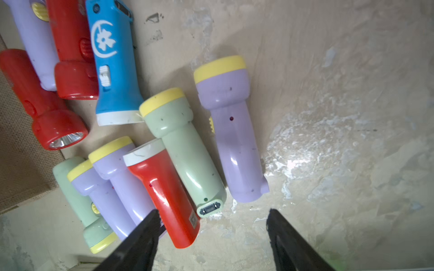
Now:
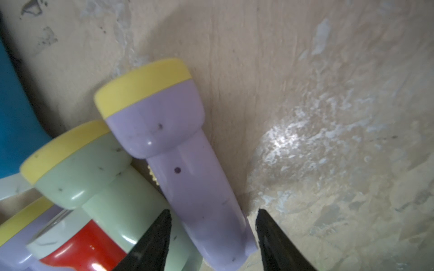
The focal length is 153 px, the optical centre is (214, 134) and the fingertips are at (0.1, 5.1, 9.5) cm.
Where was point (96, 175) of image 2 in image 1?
[179, 118]
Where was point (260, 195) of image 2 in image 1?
[274, 161]
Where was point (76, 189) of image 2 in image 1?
[168, 122]
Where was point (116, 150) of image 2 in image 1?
[188, 107]
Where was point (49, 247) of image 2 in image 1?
[139, 158]
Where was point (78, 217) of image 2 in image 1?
[158, 145]
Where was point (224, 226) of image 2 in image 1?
[250, 165]
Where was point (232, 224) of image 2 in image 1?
[256, 166]
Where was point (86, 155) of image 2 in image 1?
[177, 104]
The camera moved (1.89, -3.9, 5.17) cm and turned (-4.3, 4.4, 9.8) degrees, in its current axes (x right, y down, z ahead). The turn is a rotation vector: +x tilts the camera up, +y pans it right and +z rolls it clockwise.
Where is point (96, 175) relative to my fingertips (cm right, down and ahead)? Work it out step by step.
Match in image 1: (179, 118)
Lens distortion: small
Without the rotation = (179, 118) rotated by (4.3, -4.4, -9.8) degrees = (163, 113)
Disparity in x = 163 - 96 = 67 px
Pixels from centre = 163 - 214 = -51 px
Depth = (focal length * move right - pixels from centre * move ahead) / disparity = (153 * 1.89 - (-51) * 5.17) / 67 = (289.17 - (-263.67)) / 67 = 552.84 / 67 = 8.3 cm
Right of the camera = (x - centre x) * depth / focal length = (96 - 214) * 8.3 / 153 = -6.4 cm
Down from the camera = (y - centre y) * depth / focal length = (175 - 134) * 8.3 / 153 = 2.2 cm
From the fingertips = (right, down, depth) - fingertips = (-6.4, 2.2, 8.3) - (0.1, 5.1, 9.5) = (-6.5, -2.9, -1.2) cm
Between the fingers? no
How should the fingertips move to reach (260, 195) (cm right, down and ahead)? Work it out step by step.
Match in image 1: (274, 161)
Lens distortion: small
Without the rotation = (274, 161) rotated by (4.3, -4.4, -9.8) degrees = (263, 140)
Disparity in y = 140 - 195 = -55 px
Pixels from centre = 140 - 134 = 6 px
Depth = (focal length * move down - pixels from centre * move ahead) / disparity = (153 * (-3.9) - 6 * 5.17) / (-55) = (-596.7 - 31.02) / (-55) = -627.72 / (-55) = 11.4 cm
Right of the camera ≈ 3.4 cm
Down from the camera ≈ 4.3 cm
From the fingertips = (right, down, depth) - fingertips = (3.4, 4.3, 11.4) - (0.1, 5.1, 9.5) = (3.3, -0.8, 1.9) cm
Between the fingers? no
